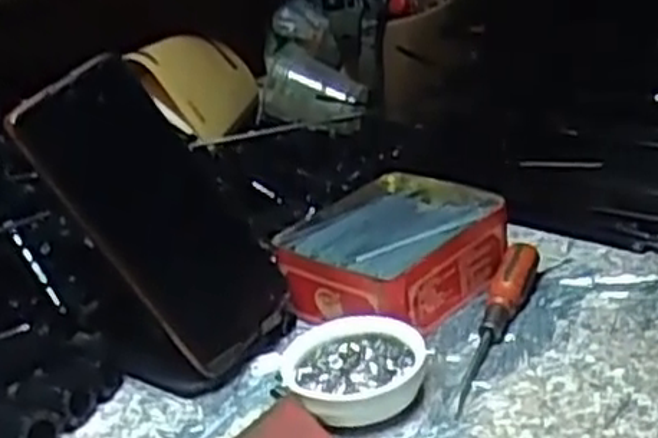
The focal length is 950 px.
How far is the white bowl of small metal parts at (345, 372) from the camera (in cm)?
49.0
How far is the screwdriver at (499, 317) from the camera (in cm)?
53.0
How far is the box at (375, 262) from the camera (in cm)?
58.2
